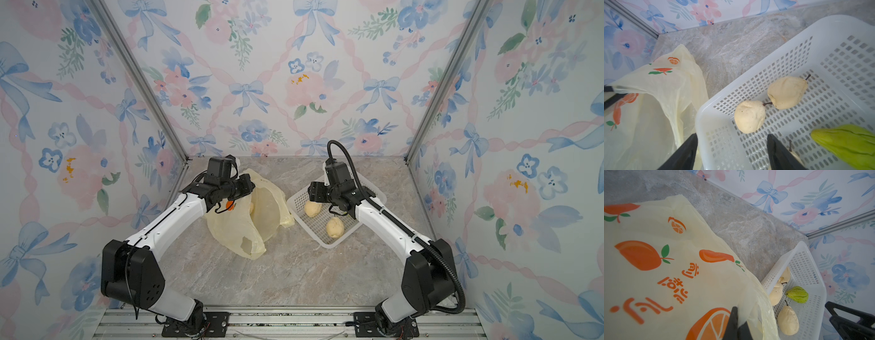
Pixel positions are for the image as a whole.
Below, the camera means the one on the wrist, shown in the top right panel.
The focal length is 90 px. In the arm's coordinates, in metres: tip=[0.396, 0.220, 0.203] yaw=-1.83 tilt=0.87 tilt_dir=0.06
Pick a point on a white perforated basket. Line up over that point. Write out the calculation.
White perforated basket: at (765, 66)
Going straight down, the gripper lands at: (754, 130)
Offset right in the picture ~ 0.038 m
Offset up in the picture ~ 0.122 m
Picture right, in the arm's axes = (cos(yaw), sin(yaw)) = (cos(-1.83), sin(-1.83)) = (-0.256, -0.967)
Picture up, in the arm's axes = (-sin(yaw), cos(yaw)) = (0.967, -0.256)
Move = offset right * picture right + offset up * picture up = 0.038 * (-0.256, -0.967) + 0.122 * (0.967, -0.256) = (0.108, -0.068) m
Goal = tip + move = (0.396, 0.220) + (0.108, -0.068) = (0.504, 0.152) m
Length of the move = sqrt(0.108**2 + (-0.068)**2) = 0.128 m
Lined up already (within 0.02 m)? 0.128 >= 0.02, so no
